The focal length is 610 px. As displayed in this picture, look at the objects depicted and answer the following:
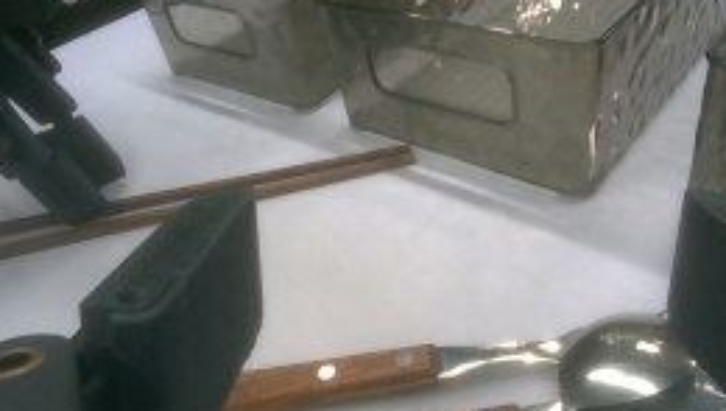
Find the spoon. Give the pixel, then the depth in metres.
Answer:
[615, 373], 0.198 metres

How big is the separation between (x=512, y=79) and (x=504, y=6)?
215 mm

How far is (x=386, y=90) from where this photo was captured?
30.7 cm

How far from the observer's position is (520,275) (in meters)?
0.241

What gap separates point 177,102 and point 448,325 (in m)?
0.273

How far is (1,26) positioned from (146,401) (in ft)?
0.815

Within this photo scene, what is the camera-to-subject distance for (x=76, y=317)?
10.78 inches

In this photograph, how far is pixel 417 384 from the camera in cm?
20.2

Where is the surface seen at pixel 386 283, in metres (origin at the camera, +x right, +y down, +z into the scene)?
(0.010, 0.032, 0.253)

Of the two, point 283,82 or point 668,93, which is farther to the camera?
point 283,82

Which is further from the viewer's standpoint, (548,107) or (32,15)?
(32,15)

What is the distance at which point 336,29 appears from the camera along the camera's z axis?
1.005 ft

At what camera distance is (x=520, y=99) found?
0.251 m

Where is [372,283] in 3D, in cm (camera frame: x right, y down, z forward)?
(0.5, 3.2, 25.4)

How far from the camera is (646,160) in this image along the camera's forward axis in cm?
27.7

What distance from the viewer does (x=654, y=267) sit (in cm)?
22.9

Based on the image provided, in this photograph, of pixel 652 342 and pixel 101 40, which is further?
pixel 101 40
